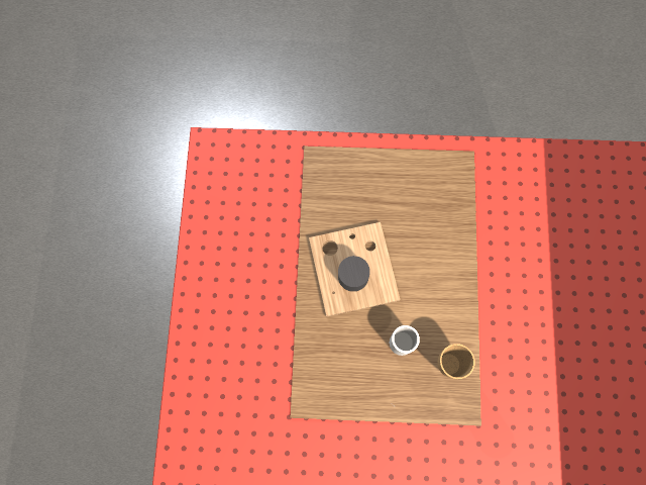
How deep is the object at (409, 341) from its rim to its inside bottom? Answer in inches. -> 2 inches
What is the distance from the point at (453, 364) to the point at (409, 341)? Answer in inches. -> 3 inches
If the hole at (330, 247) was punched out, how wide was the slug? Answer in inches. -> 1 inch
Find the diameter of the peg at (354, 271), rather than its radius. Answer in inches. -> 2 inches
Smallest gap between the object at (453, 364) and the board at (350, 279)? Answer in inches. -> 4 inches
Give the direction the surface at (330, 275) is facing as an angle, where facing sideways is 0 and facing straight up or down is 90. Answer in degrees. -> 90 deg
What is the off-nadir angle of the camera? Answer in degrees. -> 15 deg
